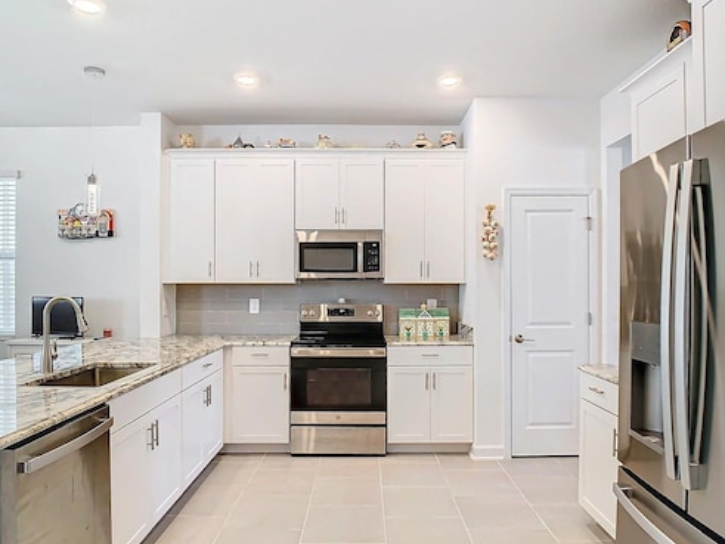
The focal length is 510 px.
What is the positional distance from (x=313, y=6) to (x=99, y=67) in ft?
5.37

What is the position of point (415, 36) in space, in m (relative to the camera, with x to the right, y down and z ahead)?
(0.30, -1.32, 2.89)

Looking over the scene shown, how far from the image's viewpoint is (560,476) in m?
3.46

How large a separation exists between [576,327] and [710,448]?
2.73 meters

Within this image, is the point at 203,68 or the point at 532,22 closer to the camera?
the point at 532,22

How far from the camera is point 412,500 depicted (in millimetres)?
3079

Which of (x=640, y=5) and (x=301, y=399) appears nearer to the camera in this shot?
(x=640, y=5)

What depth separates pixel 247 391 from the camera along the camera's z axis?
156 inches

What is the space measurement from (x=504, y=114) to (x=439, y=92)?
56 cm

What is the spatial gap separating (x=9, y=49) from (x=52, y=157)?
1.70m

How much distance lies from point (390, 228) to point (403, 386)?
4.21 ft

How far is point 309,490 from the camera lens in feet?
10.6

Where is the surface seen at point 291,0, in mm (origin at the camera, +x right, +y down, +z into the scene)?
(-348, -1326, 2535)

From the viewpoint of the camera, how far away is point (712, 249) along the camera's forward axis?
1240mm

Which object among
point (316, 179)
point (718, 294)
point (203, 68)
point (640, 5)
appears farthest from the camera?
point (316, 179)

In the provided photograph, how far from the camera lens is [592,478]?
8.64ft

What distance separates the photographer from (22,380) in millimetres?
2230

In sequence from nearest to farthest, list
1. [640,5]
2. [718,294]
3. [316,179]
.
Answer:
[718,294] → [640,5] → [316,179]

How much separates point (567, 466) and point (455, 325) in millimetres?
1432

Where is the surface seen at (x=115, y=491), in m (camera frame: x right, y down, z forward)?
(-1.04, 0.92, 2.11)

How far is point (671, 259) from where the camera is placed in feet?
4.37

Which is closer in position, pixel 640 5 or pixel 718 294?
pixel 718 294

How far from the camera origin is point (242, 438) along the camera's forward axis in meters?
3.93
